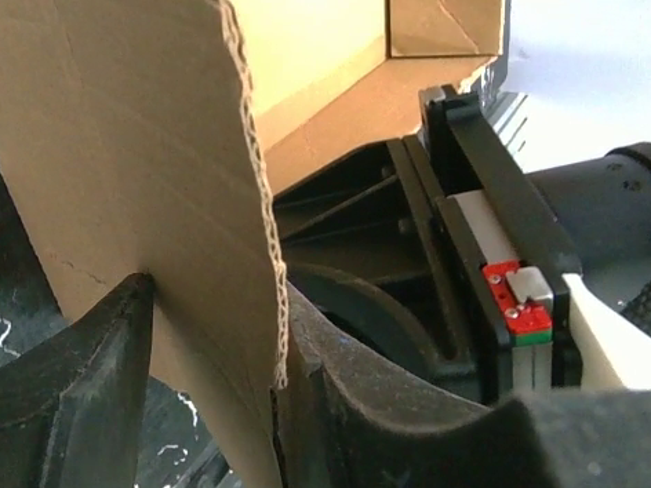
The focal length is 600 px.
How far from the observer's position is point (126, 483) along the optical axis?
108 millimetres

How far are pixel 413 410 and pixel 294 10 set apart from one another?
238 mm

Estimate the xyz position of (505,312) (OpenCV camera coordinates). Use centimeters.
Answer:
(3.5, 1.4, 12.9)

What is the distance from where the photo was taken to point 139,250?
12.6 centimetres

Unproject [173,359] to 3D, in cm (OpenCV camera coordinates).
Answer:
(-3.8, 2.9, 14.5)

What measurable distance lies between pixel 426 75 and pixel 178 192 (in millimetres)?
259

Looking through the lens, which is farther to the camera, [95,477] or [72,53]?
[72,53]

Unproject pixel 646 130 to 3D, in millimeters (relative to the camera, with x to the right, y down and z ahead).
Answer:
(295, -107, 611)

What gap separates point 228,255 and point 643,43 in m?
0.566

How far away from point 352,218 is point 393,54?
0.195m

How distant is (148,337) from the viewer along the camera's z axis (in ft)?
0.449

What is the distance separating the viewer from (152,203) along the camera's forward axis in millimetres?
111

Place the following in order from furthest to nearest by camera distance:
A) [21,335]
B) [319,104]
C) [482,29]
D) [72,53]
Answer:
[482,29], [319,104], [21,335], [72,53]

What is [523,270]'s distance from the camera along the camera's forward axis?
135 mm

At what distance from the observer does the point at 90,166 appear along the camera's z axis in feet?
0.397

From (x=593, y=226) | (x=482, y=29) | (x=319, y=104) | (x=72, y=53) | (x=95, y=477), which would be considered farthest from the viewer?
(x=482, y=29)

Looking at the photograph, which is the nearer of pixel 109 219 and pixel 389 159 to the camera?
pixel 109 219

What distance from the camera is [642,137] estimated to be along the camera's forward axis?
61.7cm

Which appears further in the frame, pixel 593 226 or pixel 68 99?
pixel 593 226

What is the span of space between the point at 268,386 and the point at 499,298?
0.172 ft

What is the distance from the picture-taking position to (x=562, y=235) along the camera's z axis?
14.2cm

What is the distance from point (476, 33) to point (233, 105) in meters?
0.286

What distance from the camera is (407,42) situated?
0.349 metres
